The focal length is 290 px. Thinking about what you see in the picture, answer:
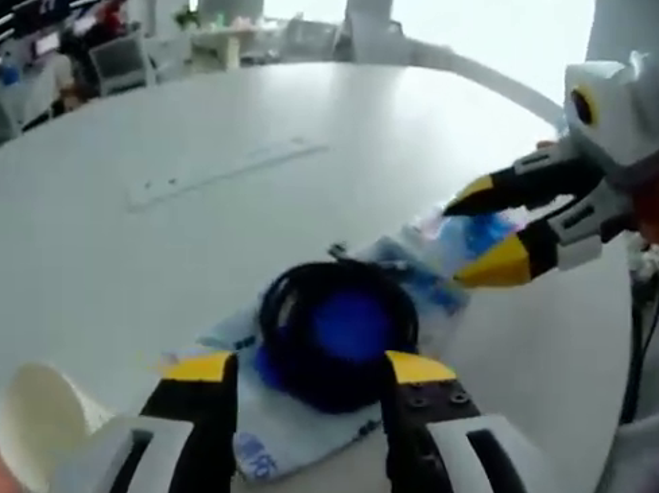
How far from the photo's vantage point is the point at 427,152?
46.5 cm

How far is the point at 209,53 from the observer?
2635 millimetres

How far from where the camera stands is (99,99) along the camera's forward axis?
55.18 inches

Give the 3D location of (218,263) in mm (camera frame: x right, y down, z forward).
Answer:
(-97, 15, 239)

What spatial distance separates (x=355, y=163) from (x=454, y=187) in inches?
6.10

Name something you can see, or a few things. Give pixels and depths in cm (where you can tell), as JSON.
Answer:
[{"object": "black coiled cable", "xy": [336, 323]}, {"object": "long white strip", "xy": [221, 169], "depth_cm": 34.1}, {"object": "white paper cup", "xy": [37, 414]}, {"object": "white round table", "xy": [135, 256], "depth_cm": 22.5}, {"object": "blue packet", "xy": [466, 240]}]

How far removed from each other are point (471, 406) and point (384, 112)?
2.070 feet

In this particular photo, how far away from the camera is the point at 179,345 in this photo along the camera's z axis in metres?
0.180

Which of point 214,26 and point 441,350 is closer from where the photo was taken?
point 441,350

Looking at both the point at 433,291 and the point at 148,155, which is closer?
the point at 433,291

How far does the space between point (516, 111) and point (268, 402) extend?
5.372 feet

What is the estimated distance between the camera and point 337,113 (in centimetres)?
53.7

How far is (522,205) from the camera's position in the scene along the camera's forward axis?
0.187 metres

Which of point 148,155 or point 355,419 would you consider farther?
point 148,155

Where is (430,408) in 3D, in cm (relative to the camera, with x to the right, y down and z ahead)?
(3.4, 5.3, 7.9)

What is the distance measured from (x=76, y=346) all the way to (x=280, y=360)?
6.77 inches

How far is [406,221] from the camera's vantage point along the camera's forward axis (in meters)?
0.319

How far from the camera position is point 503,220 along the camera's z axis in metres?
0.317
